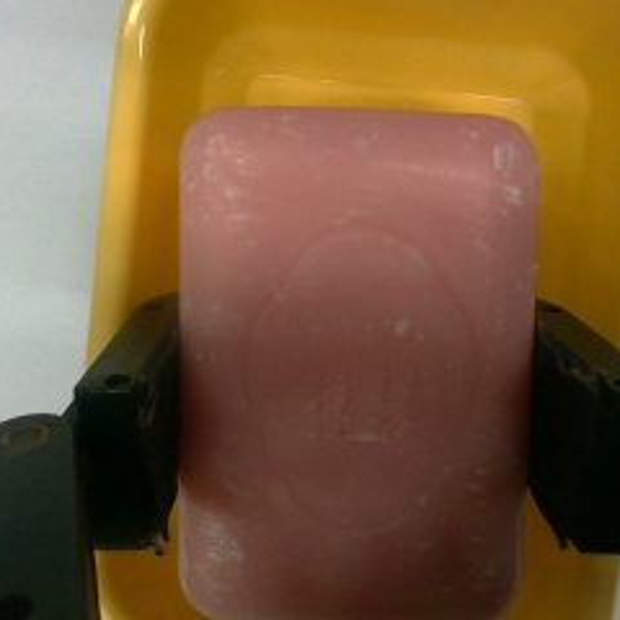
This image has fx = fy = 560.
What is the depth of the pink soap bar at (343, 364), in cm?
7.2
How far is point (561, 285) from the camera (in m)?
0.11
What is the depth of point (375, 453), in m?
0.07
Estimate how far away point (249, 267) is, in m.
0.07
